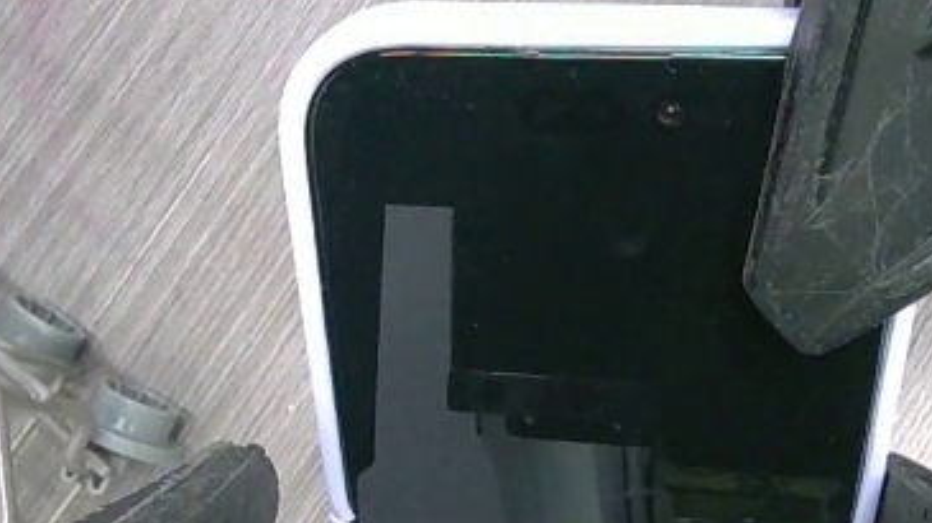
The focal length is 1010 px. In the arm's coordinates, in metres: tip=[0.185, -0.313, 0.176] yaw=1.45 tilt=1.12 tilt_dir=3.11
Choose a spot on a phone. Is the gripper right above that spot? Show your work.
Phone: pixel (606, 496)
Going straight down, the gripper lands at: (559, 472)
Offset right in the image ≈ 0.009 m
Offset up in the image ≈ -0.005 m
Image right, in the arm's axes = (cos(yaw), sin(yaw)) = (cos(1.45), sin(1.45)) = (0.121, 0.993)
Image up, in the arm's axes = (-sin(yaw), cos(yaw)) = (-0.993, 0.121)
Move = offset right × image right + offset up × image up = 0.009 × (0.121, 0.993) + (-0.005) × (-0.993, 0.121) = (0.006, 0.008) m
Target = tip + move = (0.185, -0.313) + (0.006, 0.008) = (0.191, -0.305) m
Length of the move = √(0.006² + 0.008²) = 0.010 m
Lined up (within 0.02 m)? 0.010 < 0.02, so yes
